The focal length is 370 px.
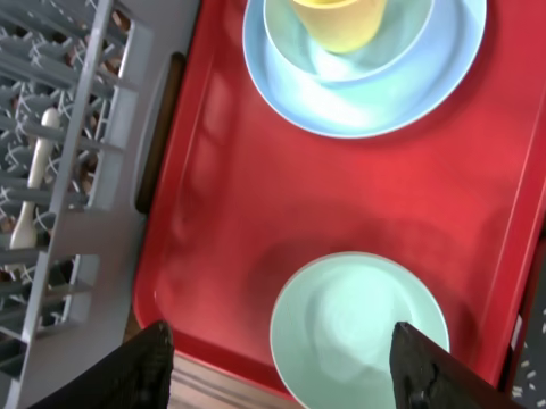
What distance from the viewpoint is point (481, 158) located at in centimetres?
27.5

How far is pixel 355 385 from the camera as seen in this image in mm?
281

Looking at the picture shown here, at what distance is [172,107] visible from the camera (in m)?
0.338

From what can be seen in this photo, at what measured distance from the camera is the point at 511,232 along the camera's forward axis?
265mm

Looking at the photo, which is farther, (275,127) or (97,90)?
(275,127)

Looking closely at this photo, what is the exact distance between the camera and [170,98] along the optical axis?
1.094 ft

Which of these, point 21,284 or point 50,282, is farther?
point 21,284

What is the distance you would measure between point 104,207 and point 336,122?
199 millimetres

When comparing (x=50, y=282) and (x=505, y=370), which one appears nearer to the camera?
(x=505, y=370)

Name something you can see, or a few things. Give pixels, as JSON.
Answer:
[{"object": "mint bowl", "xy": [404, 46]}]

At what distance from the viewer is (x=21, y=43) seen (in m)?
0.379

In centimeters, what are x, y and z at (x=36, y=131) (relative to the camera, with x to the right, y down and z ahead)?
(-18.5, -5.8, 29.2)

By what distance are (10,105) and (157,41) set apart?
0.661 feet

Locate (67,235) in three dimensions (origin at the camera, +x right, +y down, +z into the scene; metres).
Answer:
(-0.149, 0.023, 0.270)

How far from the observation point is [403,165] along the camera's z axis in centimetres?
29.1

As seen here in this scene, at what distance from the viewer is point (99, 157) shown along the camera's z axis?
28.9cm

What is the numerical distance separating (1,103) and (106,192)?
19.6 centimetres

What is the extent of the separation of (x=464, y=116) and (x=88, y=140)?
0.935ft
